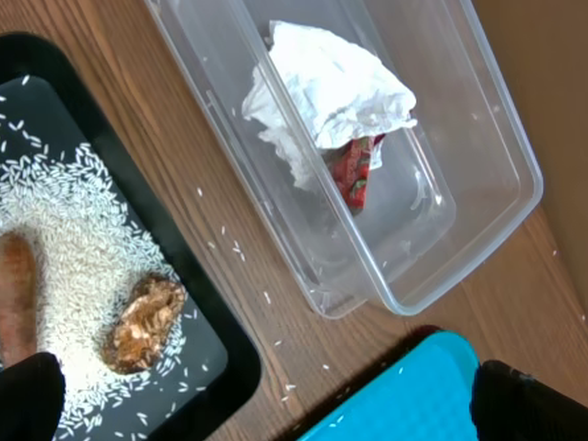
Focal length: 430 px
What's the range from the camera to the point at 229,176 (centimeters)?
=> Approximately 33 cm.
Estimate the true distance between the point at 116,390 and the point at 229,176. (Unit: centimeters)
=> Approximately 17 cm.
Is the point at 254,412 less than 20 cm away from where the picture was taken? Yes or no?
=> No.
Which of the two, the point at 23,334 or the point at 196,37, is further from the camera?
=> The point at 196,37.
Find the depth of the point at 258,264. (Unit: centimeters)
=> Approximately 34 cm.
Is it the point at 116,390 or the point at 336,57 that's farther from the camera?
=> The point at 336,57.
